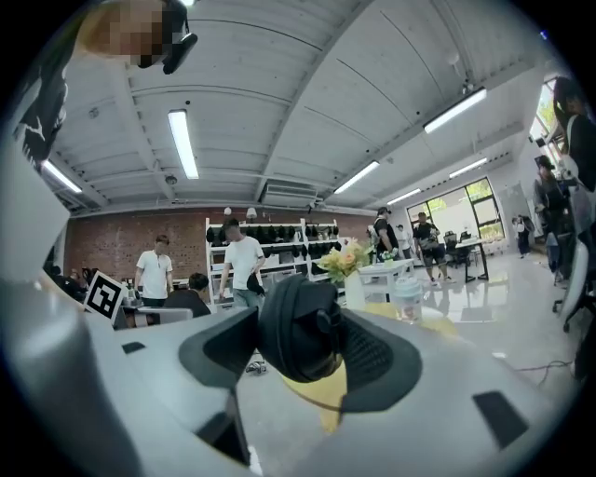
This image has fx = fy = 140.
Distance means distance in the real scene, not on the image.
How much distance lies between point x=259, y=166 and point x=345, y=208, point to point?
~3.03 metres

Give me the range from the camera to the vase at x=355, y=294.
~0.50 metres

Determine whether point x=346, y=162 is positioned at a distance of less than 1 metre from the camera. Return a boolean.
false

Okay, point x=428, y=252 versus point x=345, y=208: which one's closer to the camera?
point x=428, y=252

